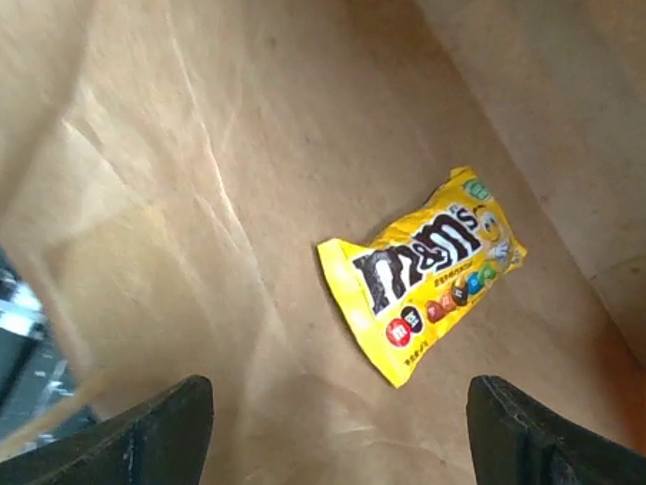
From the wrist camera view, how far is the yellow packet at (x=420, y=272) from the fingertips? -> Close to 10 centimeters.
